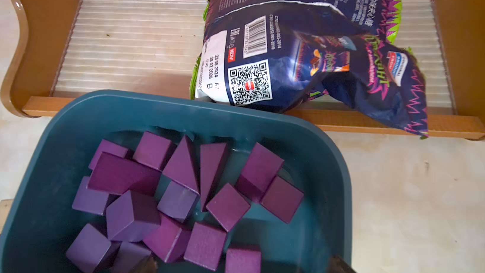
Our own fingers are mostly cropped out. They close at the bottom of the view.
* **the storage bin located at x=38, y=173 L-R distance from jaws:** left by 163 mm
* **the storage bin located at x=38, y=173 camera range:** 162 mm
